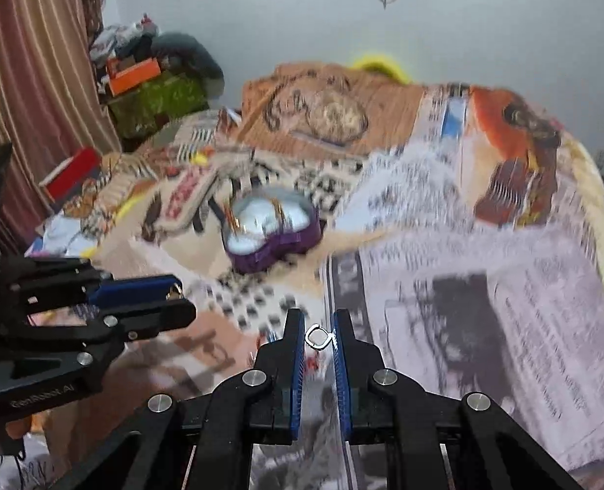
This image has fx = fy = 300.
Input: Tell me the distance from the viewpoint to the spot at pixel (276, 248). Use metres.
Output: 0.299 meters
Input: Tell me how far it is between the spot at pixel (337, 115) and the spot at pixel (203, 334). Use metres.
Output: 0.519 meters
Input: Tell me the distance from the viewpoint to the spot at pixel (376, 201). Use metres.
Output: 0.337 meters
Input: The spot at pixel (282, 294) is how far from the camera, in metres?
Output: 0.231 meters
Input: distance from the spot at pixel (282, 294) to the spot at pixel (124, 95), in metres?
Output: 1.655 meters
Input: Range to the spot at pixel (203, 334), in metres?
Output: 0.213 meters
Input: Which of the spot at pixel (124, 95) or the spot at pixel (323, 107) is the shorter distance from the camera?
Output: the spot at pixel (323, 107)
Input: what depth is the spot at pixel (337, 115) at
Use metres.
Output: 0.583 meters
